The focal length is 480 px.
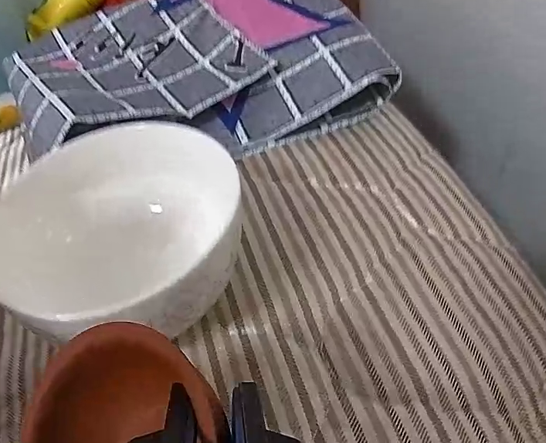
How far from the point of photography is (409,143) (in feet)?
1.017

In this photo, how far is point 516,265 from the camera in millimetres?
231

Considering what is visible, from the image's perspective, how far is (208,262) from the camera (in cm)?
17.2

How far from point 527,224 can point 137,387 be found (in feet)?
1.269

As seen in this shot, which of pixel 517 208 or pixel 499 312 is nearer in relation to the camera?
pixel 499 312

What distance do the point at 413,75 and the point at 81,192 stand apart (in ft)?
1.347

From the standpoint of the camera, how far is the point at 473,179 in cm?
46.2

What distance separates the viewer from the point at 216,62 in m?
0.332

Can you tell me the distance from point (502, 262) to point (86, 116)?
24.3cm

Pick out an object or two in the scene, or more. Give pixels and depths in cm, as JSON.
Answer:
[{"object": "lighter brown bowl", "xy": [112, 406], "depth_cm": 12.0}, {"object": "white bowl", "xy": [112, 232], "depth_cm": 23.4}]

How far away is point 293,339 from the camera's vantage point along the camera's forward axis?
0.210 m

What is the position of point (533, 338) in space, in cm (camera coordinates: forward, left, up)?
(19.9, -12.7, -5.2)

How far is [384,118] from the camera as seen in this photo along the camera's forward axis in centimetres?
33.1

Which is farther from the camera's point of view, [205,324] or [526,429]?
[205,324]

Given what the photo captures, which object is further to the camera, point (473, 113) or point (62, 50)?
point (473, 113)

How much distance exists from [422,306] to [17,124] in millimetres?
355

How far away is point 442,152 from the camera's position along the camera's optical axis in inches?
19.91

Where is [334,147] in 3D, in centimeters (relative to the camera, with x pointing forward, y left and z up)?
(30.8, -4.1, 4.9)
